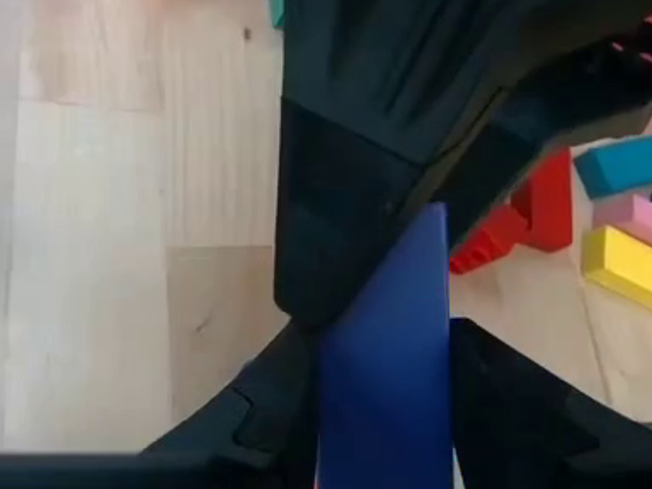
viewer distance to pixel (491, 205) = 12.6 cm.
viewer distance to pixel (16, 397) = 15.8 cm.
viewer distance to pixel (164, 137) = 20.2 cm.
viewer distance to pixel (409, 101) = 8.3 cm.
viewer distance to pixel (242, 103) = 21.9 cm.
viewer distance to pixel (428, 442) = 9.4 cm.
